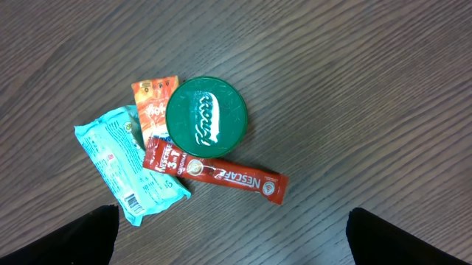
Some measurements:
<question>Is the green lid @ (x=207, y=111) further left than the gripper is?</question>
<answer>yes</answer>
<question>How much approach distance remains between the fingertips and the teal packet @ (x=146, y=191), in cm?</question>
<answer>The approach-axis offset between the TCP and the teal packet @ (x=146, y=191) is 13.7 cm.</answer>
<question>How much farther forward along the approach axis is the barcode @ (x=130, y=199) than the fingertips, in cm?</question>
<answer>For the fingertips to be even with the barcode @ (x=130, y=199), the arm must advance 13.5 cm.</answer>
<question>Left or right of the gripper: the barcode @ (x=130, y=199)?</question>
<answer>The barcode @ (x=130, y=199) is positioned to the gripper's left.</answer>
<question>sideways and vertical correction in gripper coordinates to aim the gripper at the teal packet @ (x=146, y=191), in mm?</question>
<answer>To center the teal packet @ (x=146, y=191) on the tool axis, the gripper moves 96 mm to the left and 96 mm down.</answer>
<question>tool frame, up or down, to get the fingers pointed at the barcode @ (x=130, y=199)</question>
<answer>To aim directly at the barcode @ (x=130, y=199), the end effector must shift, in its own frame, down.</answer>
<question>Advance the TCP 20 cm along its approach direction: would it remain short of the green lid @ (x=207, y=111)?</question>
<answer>no</answer>
